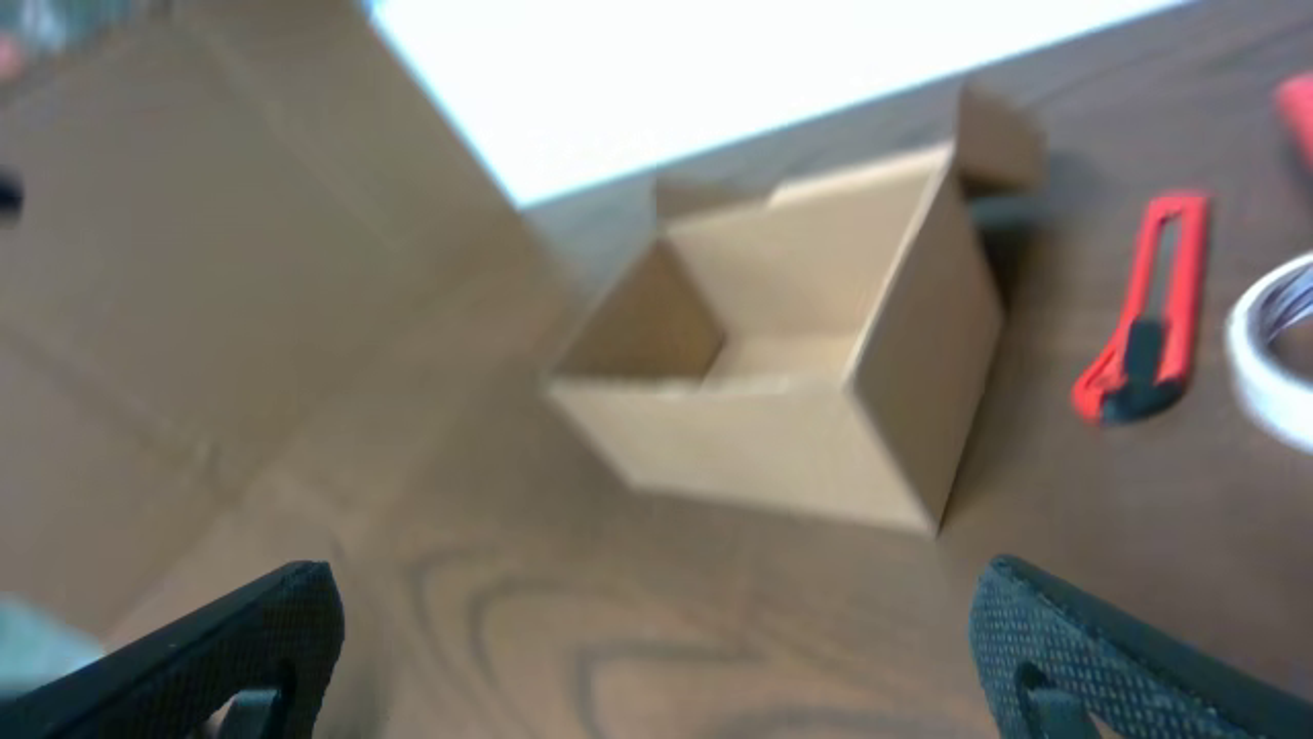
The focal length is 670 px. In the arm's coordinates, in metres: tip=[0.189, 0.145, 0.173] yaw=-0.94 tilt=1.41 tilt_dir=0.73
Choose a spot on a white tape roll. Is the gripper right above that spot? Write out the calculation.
White tape roll: pixel (1275, 306)
Going straight down, the gripper lands: below the image
Error right in the image ≈ 0.174 m
Error up in the image ≈ 0.164 m
Image right, in the arm's axes = (cos(yaw), sin(yaw)) = (cos(-0.94), sin(-0.94)) = (0.590, -0.808)
Image up, in the arm's axes = (-sin(yaw), cos(yaw)) = (0.808, 0.590)
Move = error right × image right + error up × image up = 0.174 × (0.590, -0.808) + 0.164 × (0.808, 0.590) = (0.235, -0.044) m
Goal = tip + move = (0.189, 0.145) + (0.235, -0.044) = (0.424, 0.101) m
Length of the move = √(0.235² + (-0.044)²) = 0.239 m
Lined up (within 0.02 m)? 0.239 ≥ 0.02, so no
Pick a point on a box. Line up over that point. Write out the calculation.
Box: pixel (753, 423)
Going straight down, the gripper lands: below the image
Error right in the image ≈ -0.019 m
Error up in the image ≈ 0.159 m
Image right, in the arm's axes = (cos(yaw), sin(yaw)) = (cos(-0.94), sin(-0.94)) = (0.590, -0.808)
Image up, in the arm's axes = (-sin(yaw), cos(yaw)) = (0.808, 0.590)
Move = error right × image right + error up × image up = -0.019 × (0.590, -0.808) + 0.159 × (0.808, 0.590) = (0.117, 0.109) m
Goal = tip + move = (0.189, 0.145) + (0.117, 0.109) = (0.306, 0.254) m
Length of the move = √(0.117² + 0.109²) = 0.160 m
Lined up before moving (within 0.02 m)? 0.160 ≥ 0.02, so no
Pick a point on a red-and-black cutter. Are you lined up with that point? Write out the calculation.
Red-and-black cutter: pixel (1133, 380)
Going straight down, the gripper lands: below the image
Error right in the image ≈ 0.121 m
Error up in the image ≈ 0.163 m
Image right, in the arm's axes = (cos(yaw), sin(yaw)) = (cos(-0.94), sin(-0.94)) = (0.590, -0.808)
Image up, in the arm's axes = (-sin(yaw), cos(yaw)) = (0.808, 0.590)
Move = error right × image right + error up × image up = 0.121 × (0.590, -0.808) + 0.163 × (0.808, 0.590) = (0.203, -0.002) m
Goal = tip + move = (0.189, 0.145) + (0.203, -0.002) = (0.392, 0.143) m
Length of the move = √(0.203² + (-0.002)²) = 0.203 m
Lined up (within 0.02 m)? 0.203 ≥ 0.02, so no
